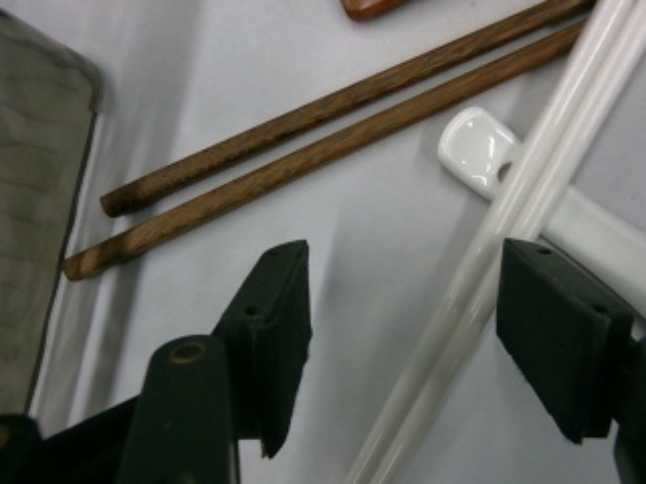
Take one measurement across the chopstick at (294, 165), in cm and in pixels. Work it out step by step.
Real size ≈ 15.4 cm
Endpoints: (65, 274), (578, 31)
Size in pixels = √((578 - 65)² + (274 - 31)²) = 568 px
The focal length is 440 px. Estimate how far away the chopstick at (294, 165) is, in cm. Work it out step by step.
Distance = focal length · real size / size in pixels = 440 · 15.4 / 568 = 11.9 cm
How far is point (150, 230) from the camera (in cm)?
12.1
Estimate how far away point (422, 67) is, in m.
0.115
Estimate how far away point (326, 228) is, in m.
0.122
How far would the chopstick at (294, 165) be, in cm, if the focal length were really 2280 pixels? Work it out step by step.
Distance = focal length · real size / size in pixels = 2280 · 15.4 / 568 = 61.8 cm
